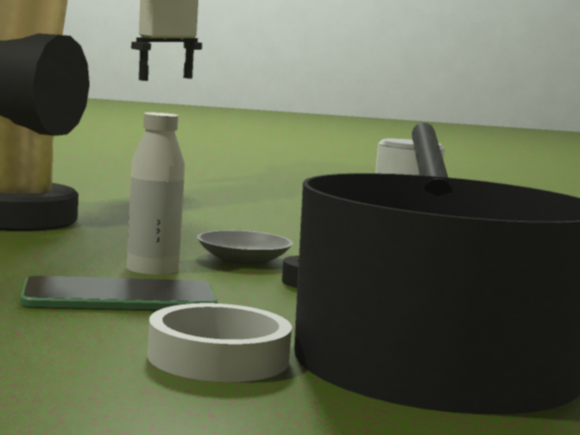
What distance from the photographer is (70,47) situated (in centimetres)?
100.2

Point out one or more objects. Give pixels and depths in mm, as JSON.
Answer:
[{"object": "phone", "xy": [113, 293], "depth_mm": 736}, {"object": "pot", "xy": [448, 287], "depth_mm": 548}, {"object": "bowl", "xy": [244, 242], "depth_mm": 967}]

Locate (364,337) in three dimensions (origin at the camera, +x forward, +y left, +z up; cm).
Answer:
(57.2, -4.4, -7.1)

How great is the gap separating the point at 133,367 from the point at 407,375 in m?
0.169

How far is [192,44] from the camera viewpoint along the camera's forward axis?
136.0 centimetres

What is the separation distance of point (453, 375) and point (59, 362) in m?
0.240

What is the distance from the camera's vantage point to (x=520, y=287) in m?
0.550

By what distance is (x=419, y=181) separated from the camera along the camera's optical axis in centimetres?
73.3

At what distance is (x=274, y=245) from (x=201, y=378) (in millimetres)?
382

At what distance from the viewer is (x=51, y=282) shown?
2.467 feet

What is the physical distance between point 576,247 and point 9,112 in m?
0.624

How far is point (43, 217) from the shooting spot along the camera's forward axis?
98.8cm

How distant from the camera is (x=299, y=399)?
0.563m

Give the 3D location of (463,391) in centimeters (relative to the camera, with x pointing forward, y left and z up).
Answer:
(55.8, -10.1, -10.1)

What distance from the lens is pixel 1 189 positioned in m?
0.995
